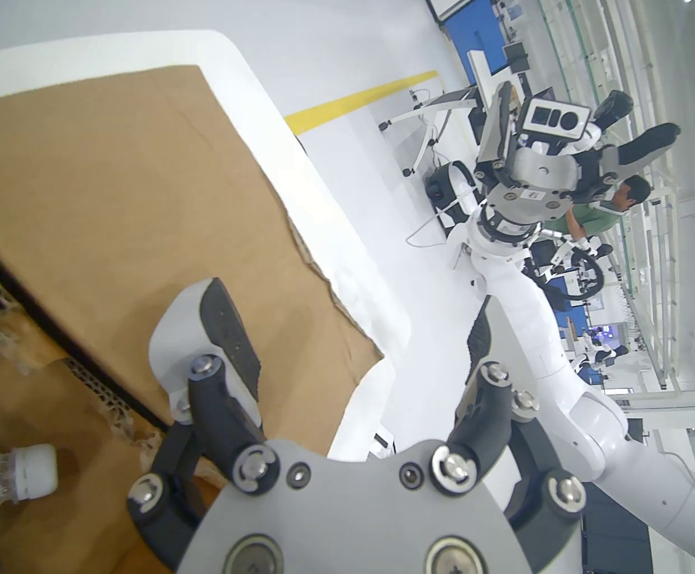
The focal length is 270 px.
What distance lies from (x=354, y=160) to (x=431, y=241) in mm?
1001

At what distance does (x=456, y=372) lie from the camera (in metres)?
2.136

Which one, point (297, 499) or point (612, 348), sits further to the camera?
point (612, 348)

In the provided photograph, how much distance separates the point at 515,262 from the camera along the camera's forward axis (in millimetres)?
308

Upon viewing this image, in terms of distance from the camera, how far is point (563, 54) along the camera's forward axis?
13.573 ft

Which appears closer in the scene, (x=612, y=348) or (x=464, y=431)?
(x=464, y=431)

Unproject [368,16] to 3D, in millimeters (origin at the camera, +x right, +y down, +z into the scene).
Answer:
(189, -2645, 2461)

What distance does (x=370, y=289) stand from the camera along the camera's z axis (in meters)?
0.492

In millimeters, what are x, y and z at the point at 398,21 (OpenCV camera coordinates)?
(608, -3206, 3038)

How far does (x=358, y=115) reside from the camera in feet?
6.316

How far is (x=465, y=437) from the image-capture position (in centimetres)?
6.7

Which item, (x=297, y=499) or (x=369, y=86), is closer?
(x=297, y=499)

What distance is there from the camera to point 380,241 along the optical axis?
1793mm

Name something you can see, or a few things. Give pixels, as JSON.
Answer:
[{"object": "white-capped bottle", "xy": [23, 479]}]

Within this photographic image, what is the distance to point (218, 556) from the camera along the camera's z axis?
0.048m

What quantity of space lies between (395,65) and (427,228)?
1.816 metres

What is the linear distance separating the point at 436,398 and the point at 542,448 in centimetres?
200.1

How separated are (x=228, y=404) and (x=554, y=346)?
1.186 ft
